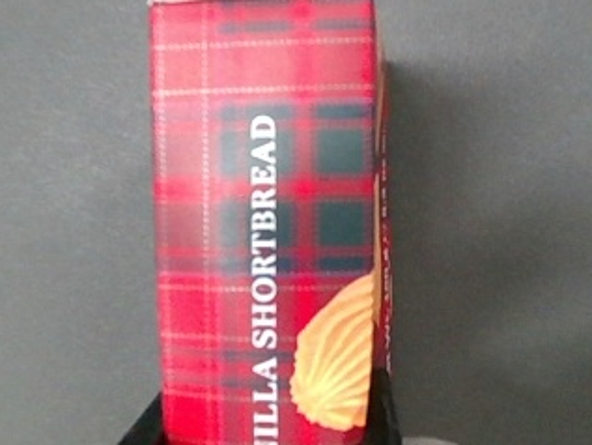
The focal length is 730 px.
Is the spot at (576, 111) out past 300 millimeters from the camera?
No.
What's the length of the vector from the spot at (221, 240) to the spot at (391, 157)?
Approximately 11.1 centimeters.
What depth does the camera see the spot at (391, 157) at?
Approximately 22.8 centimeters.
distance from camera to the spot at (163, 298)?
Approximately 13.2 centimeters.
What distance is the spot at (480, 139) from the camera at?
Approximately 22.3 centimeters.
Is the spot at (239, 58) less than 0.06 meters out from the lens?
No.
